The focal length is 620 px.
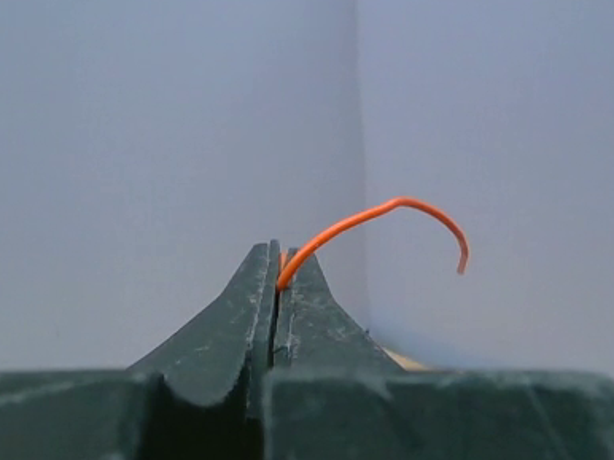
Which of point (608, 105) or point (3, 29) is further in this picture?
point (608, 105)

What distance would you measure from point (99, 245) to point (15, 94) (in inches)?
7.23

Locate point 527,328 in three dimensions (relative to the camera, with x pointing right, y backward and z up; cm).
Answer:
(32.4, -92.5, -14.4)

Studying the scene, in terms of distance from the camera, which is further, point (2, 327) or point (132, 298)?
point (132, 298)

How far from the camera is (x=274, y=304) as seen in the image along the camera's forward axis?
106mm

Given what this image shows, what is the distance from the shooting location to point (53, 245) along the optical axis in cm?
61.3

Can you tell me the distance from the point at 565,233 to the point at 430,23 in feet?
1.095

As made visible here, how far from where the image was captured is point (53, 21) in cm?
54.5

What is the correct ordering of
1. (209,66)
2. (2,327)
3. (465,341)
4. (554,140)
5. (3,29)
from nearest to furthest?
(3,29), (2,327), (209,66), (554,140), (465,341)

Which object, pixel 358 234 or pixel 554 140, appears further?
pixel 358 234

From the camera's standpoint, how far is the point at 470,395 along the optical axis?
34 mm

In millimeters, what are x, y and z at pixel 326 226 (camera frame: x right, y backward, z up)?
(31, -969, 6)

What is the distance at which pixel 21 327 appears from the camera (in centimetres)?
61.4

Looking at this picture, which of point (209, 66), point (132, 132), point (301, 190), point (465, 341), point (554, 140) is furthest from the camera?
point (465, 341)

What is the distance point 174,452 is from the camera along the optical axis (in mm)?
47

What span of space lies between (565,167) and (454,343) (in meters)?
0.370

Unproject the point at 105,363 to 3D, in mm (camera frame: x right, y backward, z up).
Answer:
(-227, -710, -149)

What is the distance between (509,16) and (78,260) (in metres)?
0.578

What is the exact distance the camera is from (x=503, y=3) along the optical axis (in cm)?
75.1

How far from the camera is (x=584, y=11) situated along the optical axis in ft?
2.278

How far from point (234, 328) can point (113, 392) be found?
0.059 metres

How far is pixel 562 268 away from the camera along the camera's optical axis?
848 mm

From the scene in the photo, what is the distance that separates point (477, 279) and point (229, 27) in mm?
523
